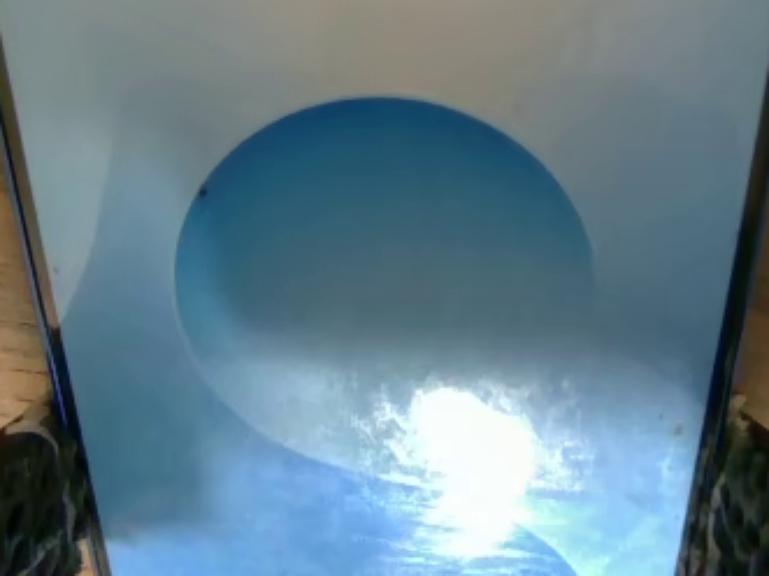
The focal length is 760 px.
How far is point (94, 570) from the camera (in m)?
0.100
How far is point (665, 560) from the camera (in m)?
0.095
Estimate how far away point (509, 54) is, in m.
0.071
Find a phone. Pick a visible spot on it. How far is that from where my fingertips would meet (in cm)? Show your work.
Where the fingertips would meet: pixel (393, 456), depth ~ 9.5 cm
Phone: pixel (386, 5), depth ~ 7.0 cm
Forward = object depth - fingertip depth = 7.0 - 9.5 = -2.5 cm
Right of the fingertips ~ 0.0 cm
Down from the fingertips ~ -5.1 cm
Total distance = sqrt(forward**2 + right**2 + down**2) = sqrt((-2.5)**2 + 0.0**2 + (-5.1)**2) = 5.7 cm
